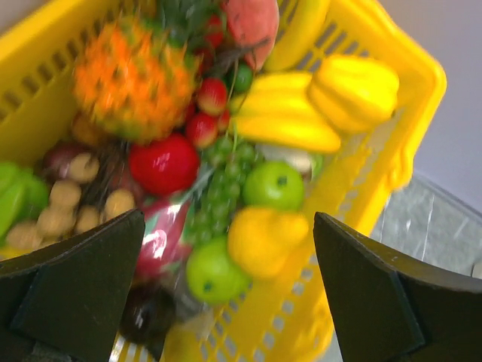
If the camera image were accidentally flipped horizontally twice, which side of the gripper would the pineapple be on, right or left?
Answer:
left
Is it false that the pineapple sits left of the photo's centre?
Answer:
no
